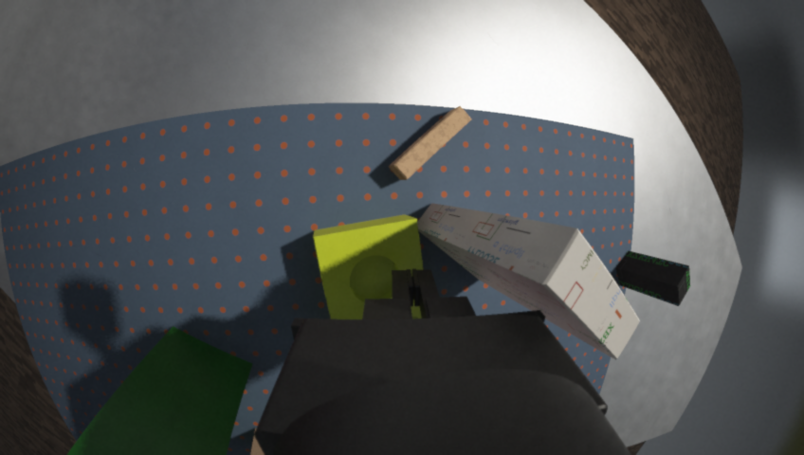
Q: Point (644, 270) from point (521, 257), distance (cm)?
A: 24.8
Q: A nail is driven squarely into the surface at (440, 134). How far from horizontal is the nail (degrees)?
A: 90
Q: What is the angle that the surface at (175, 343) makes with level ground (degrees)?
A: 90
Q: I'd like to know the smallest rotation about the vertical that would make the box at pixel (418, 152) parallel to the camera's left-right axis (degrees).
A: 43
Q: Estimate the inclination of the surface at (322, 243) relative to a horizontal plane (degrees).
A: 0
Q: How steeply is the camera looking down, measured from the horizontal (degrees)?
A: 73
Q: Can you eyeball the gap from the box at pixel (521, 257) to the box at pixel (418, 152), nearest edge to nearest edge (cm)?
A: 2.6
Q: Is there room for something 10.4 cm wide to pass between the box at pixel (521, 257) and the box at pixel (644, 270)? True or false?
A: True.
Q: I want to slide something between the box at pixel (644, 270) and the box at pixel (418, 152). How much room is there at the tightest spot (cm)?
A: 22.9
